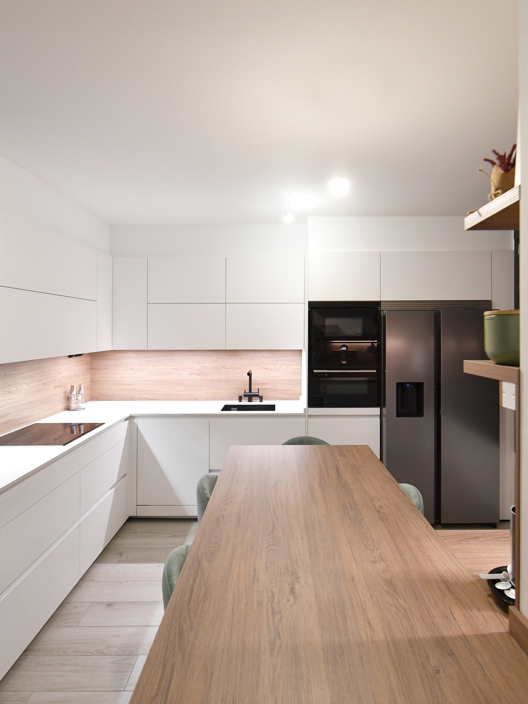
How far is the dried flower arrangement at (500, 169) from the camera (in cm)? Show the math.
Edges: (492, 149), (492, 200)
Actual size: about 16.3 cm
Size in the image = 200 - 149 = 51 px
Focal length: about 390 px
Distance from the camera = focal length * actual size / size in the image = 390 * 16.3 / 51 = 124.6 cm
